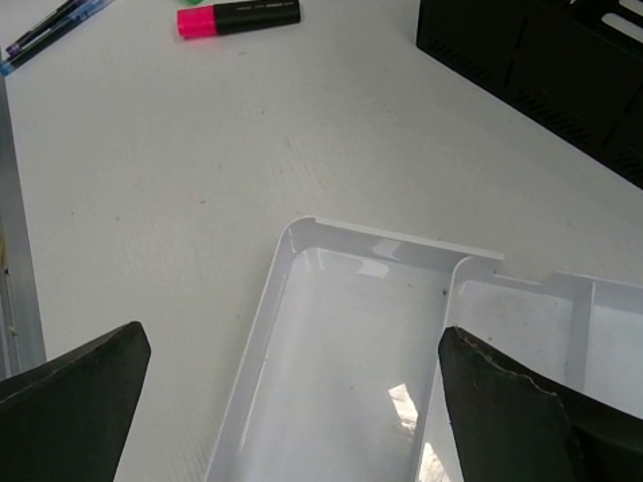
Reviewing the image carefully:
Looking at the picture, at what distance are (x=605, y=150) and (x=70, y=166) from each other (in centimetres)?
39.8

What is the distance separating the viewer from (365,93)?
1.393ft

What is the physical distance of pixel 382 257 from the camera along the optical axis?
35.1 centimetres

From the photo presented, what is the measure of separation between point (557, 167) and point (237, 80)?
0.844ft

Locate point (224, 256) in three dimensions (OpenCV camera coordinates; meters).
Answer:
(-0.068, 0.011, 0.372)

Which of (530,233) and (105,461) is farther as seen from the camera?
(530,233)

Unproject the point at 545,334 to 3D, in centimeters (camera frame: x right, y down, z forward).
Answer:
(13.9, 5.8, 32.4)

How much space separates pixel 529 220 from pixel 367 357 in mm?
147

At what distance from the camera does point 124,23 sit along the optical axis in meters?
0.48

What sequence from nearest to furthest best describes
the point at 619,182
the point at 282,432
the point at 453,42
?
the point at 282,432, the point at 619,182, the point at 453,42

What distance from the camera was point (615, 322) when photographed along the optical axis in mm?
323

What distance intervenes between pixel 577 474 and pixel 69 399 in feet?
0.30

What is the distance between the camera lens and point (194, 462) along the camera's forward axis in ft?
1.02

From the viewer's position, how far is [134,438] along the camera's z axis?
32.1cm

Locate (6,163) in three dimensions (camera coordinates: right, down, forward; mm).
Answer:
(-260, -64, 434)

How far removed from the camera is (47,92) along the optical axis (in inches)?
17.98

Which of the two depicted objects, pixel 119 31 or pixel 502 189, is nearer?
pixel 502 189

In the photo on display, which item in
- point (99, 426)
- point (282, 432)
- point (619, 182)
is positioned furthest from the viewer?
point (619, 182)

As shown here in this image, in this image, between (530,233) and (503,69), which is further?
(503,69)

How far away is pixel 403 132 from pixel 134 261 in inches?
8.68

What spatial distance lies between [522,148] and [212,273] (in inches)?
9.47

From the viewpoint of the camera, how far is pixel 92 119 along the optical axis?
1.440 feet

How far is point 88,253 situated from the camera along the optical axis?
0.38m
